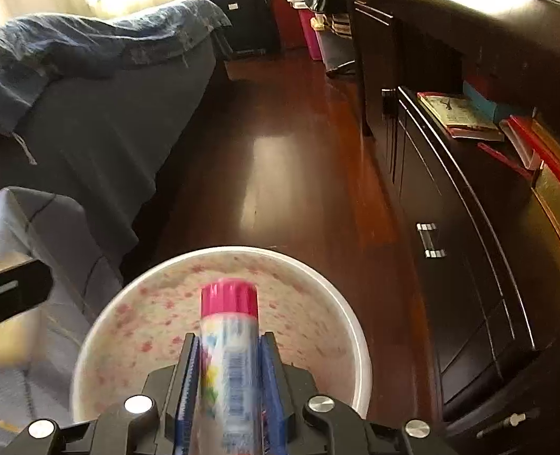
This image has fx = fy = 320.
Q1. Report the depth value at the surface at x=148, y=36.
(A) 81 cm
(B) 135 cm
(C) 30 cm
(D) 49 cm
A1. A

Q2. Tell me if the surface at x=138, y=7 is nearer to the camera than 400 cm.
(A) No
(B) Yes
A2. B

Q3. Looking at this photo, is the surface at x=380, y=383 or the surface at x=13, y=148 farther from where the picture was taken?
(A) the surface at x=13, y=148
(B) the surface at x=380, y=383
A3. B

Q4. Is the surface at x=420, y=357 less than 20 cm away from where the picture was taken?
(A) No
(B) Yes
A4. A

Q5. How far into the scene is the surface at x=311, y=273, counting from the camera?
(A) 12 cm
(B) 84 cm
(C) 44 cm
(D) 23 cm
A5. D

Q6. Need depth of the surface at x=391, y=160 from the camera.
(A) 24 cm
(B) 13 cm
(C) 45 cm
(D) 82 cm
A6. D

